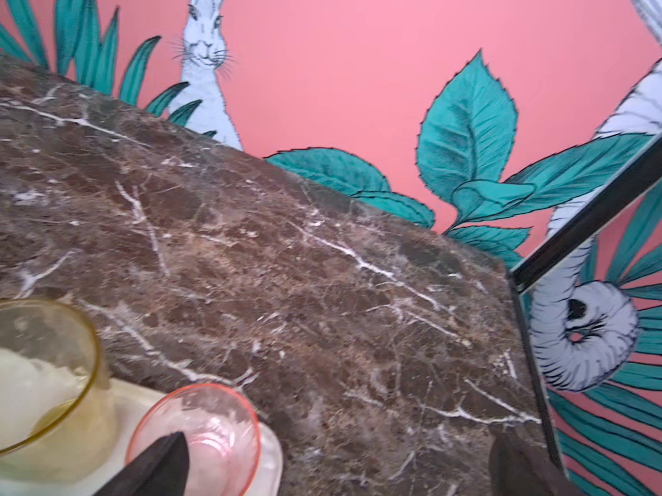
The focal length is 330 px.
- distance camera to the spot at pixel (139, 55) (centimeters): 53.6
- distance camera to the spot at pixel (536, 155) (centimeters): 52.2
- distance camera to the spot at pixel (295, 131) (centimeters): 57.2
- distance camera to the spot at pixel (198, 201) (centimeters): 48.4
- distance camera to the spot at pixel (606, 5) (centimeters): 40.0
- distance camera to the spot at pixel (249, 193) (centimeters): 52.9
